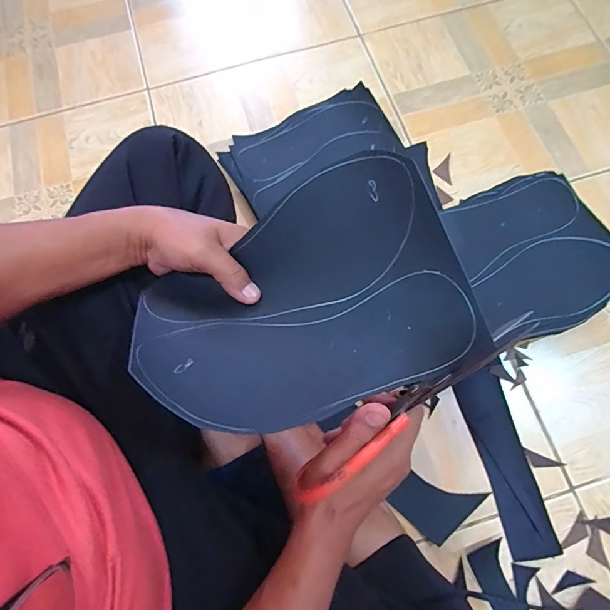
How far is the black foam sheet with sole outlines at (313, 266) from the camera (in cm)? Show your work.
Opposite edges: (134, 379), (449, 239)
Physical span ≈ 26.2 cm
Apparent span = √((449 − 134)² + (379 − 239)²) = 345 px
Focal length ≈ 400 px
Depth = focal length × physical span ÷ apparent span = 400 × 26.2 ÷ 345 = 30.4 cm
